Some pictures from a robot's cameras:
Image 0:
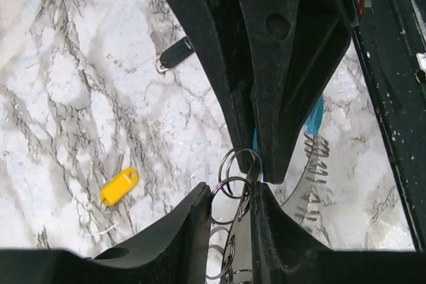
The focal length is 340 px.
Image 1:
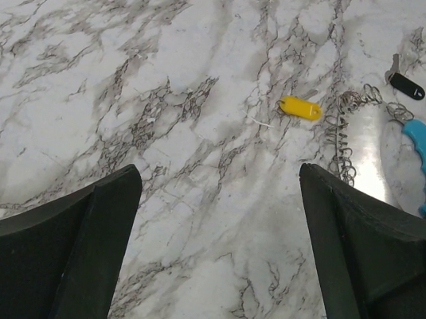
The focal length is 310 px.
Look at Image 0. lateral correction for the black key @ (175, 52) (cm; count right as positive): -7.1
